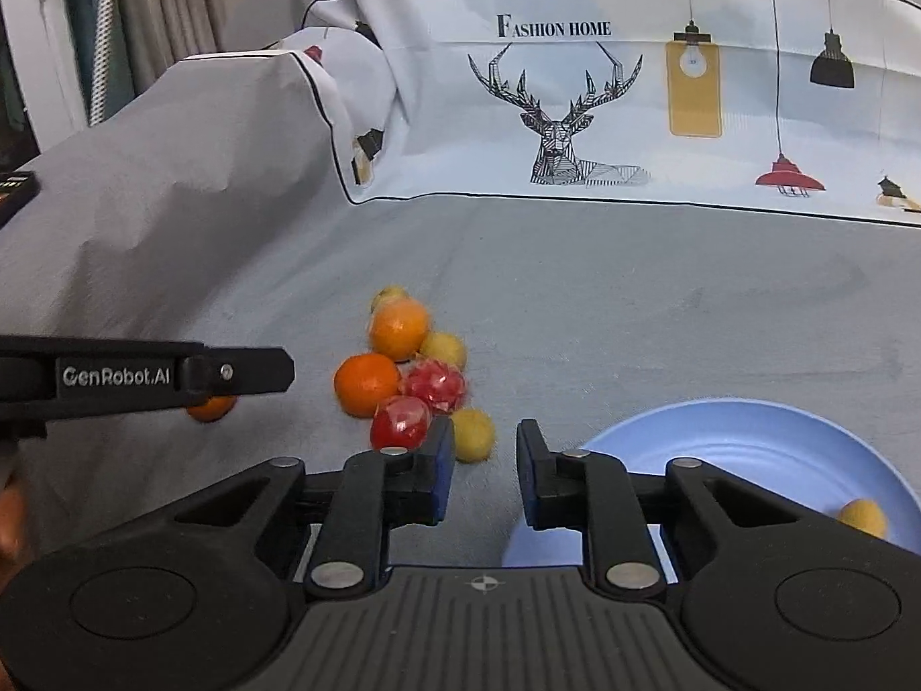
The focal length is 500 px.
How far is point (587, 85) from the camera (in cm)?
51.7
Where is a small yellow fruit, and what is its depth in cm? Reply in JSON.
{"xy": [474, 430], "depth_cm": 24.5}
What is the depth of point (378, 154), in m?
0.545
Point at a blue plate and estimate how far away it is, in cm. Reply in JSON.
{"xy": [791, 451], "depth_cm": 21.1}
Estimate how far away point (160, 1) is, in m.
0.638
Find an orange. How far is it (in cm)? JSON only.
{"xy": [365, 378], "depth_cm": 27.1}
